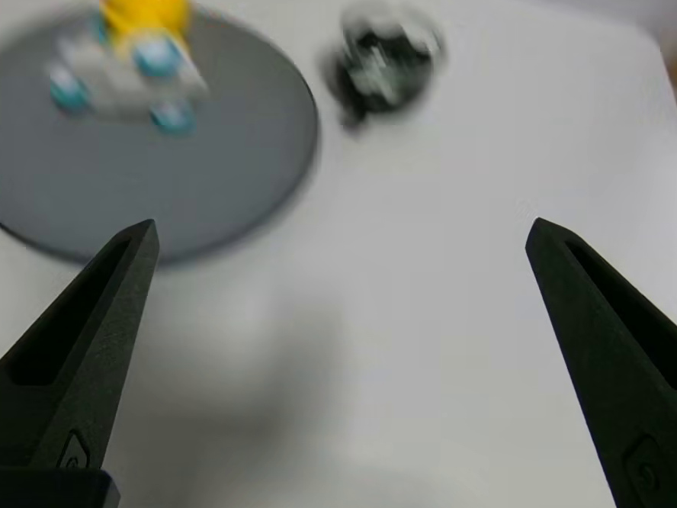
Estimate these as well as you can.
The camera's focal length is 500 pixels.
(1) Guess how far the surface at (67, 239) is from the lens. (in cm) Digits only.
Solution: 24.8
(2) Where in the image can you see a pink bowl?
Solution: Not in the image
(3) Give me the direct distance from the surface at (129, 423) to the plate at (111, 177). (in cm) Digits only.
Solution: 14.4
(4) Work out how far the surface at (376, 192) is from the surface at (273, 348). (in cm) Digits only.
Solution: 13.7
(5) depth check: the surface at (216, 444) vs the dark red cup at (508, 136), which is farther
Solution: Dark red cup not visible
